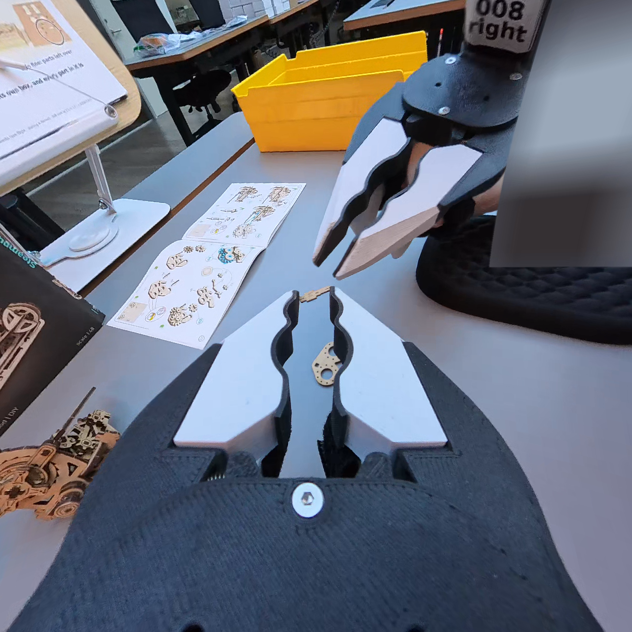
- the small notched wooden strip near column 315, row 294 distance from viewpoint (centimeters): 16.0
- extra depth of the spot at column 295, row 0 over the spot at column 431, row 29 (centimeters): 128.2
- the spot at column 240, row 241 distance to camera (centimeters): 35.4
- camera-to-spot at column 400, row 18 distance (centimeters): 121.1
